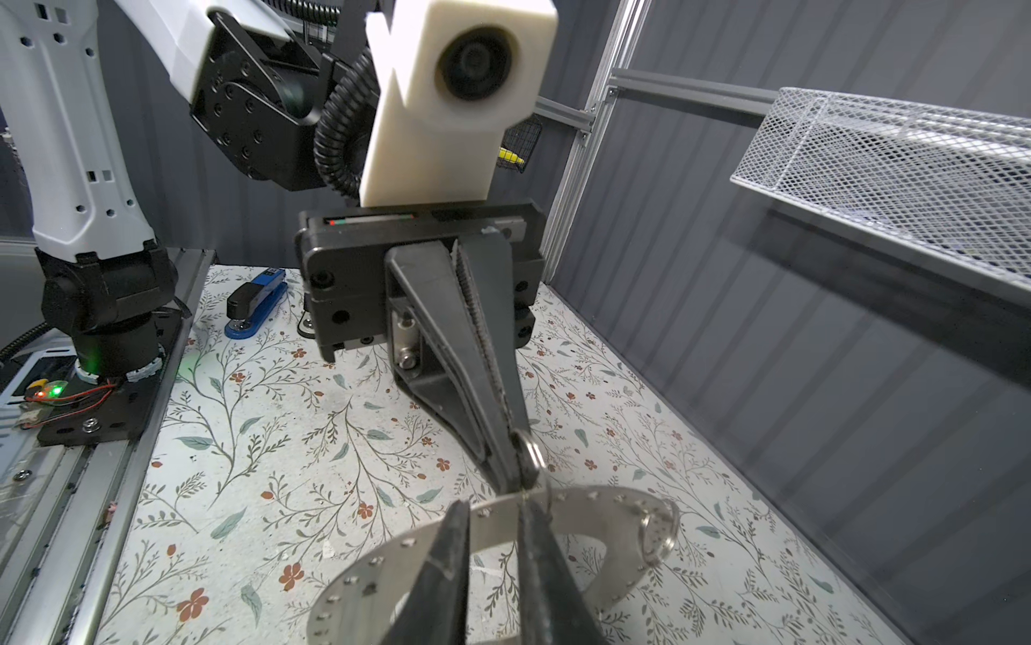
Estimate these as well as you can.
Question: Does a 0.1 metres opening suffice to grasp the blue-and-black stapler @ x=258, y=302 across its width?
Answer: Yes

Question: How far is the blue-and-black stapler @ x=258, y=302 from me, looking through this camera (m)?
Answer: 0.526

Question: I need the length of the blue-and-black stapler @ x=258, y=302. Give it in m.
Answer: 0.131

